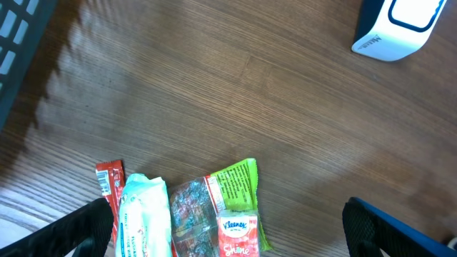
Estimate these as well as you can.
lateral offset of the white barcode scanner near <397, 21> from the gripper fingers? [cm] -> 23.5 right
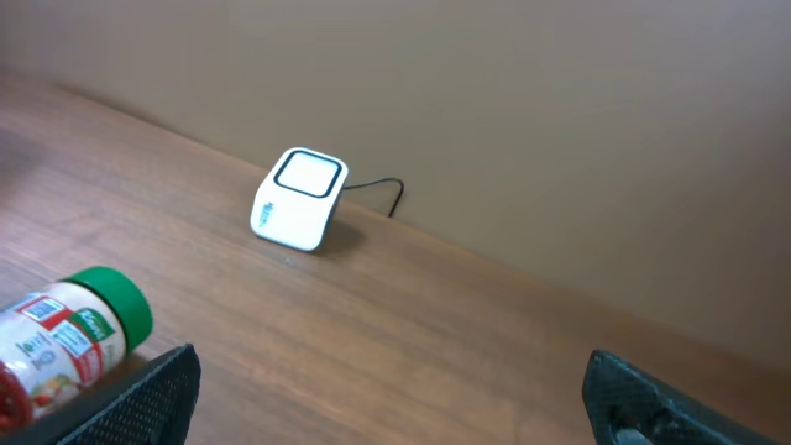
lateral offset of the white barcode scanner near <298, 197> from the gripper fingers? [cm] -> 11.3 left
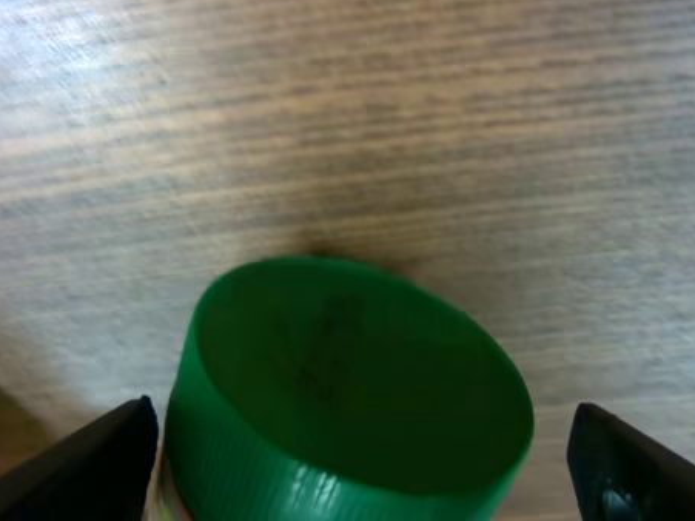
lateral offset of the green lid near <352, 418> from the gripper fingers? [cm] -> 0.1 left
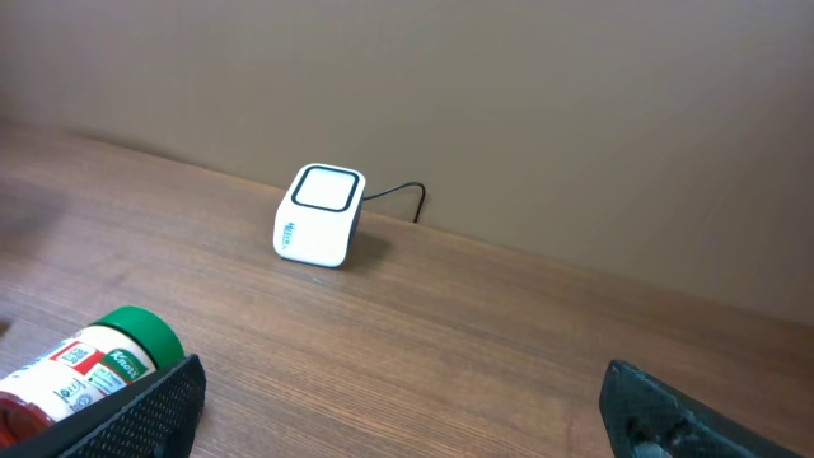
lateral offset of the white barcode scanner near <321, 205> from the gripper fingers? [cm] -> 10.1 left
